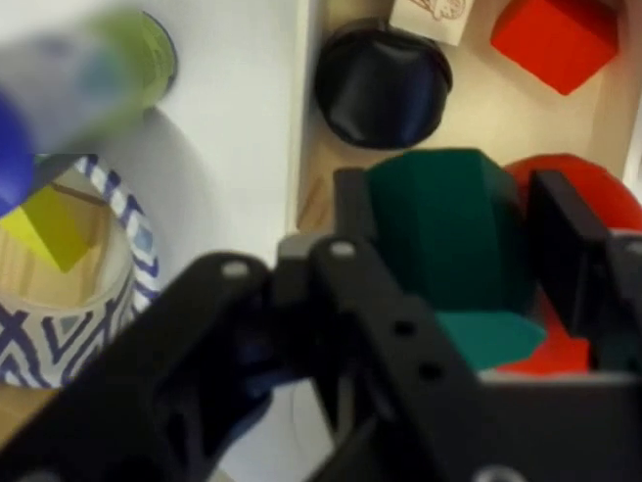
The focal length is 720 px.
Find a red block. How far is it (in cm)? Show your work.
Location: (555, 33)
Edge pixels: (512, 0), (604, 65)
Apparent size = sqrt((604 - 512)^2 + (65 - 0)^2) = 113 px
True size: about 4.5 cm
Distance from the camera = focal length * true size / apparent size = 720 * 4.5 / 113 = 28.7 cm
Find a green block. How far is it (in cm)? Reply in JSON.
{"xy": [441, 190], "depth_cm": 15.8}
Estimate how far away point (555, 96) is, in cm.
31.7
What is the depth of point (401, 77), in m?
0.29
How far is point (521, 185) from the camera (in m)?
0.17
